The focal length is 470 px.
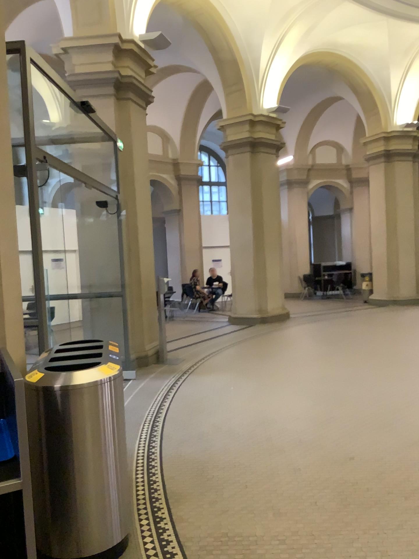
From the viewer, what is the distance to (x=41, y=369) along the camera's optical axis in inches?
104

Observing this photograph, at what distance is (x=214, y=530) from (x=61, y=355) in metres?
1.37

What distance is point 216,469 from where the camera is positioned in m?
3.42

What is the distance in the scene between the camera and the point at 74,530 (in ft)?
7.65

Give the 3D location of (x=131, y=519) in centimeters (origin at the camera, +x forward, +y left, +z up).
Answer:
(254, 43, -131)

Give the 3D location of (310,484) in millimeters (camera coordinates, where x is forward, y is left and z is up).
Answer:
(3131, -666, -1384)

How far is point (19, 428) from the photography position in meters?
1.66

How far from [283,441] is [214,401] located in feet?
3.99

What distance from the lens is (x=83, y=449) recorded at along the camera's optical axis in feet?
7.68

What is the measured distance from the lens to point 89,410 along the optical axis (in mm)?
2365

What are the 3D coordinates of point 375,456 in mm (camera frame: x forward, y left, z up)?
(3514, -1239, -1340)

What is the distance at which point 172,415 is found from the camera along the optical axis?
463 centimetres

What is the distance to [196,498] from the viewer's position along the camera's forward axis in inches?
119

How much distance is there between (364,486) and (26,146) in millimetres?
3146

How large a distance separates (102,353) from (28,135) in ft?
4.95

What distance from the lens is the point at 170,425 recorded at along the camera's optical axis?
4.35 m
